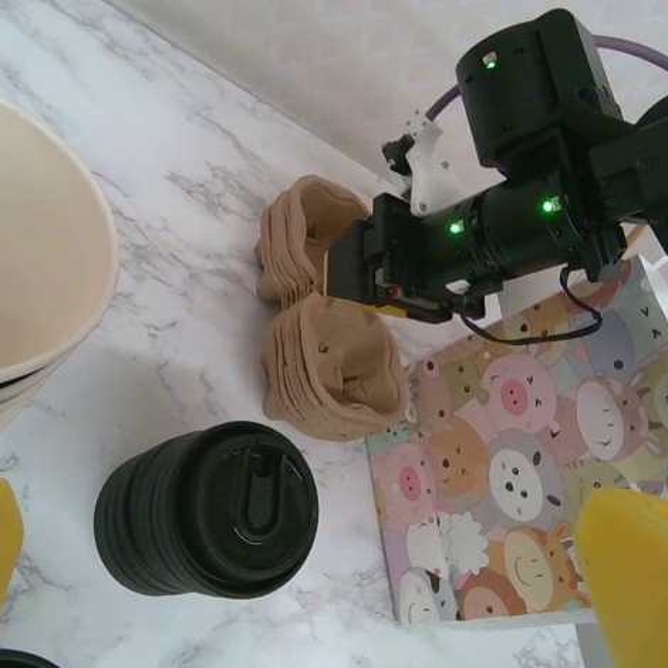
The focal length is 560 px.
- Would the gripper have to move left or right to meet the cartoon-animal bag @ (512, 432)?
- Right.
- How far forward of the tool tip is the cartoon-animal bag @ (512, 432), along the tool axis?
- 25 cm.
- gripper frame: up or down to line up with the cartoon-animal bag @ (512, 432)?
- Down.
